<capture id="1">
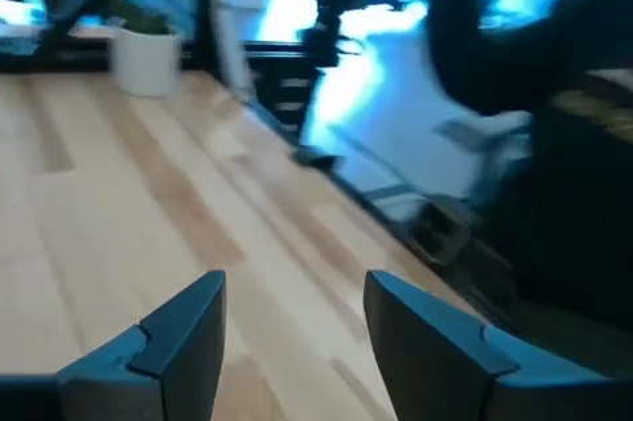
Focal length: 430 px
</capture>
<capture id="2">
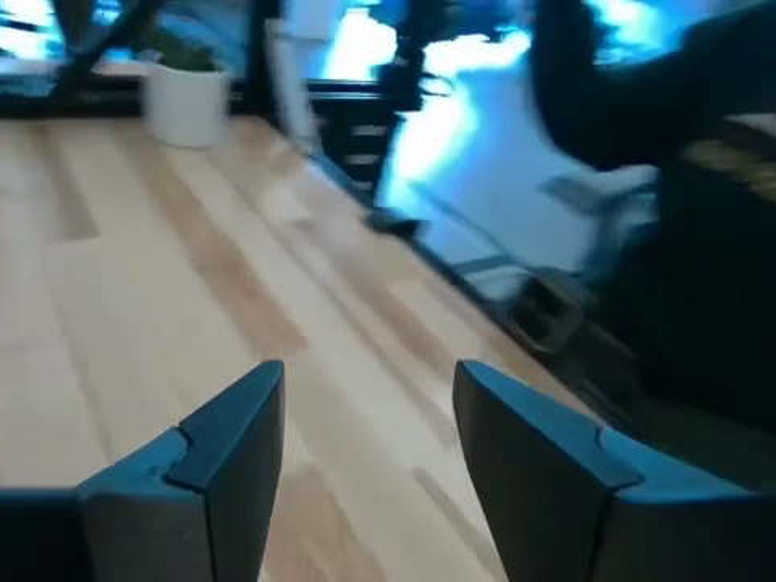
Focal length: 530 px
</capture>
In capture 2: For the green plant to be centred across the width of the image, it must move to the right.
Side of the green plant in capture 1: left.
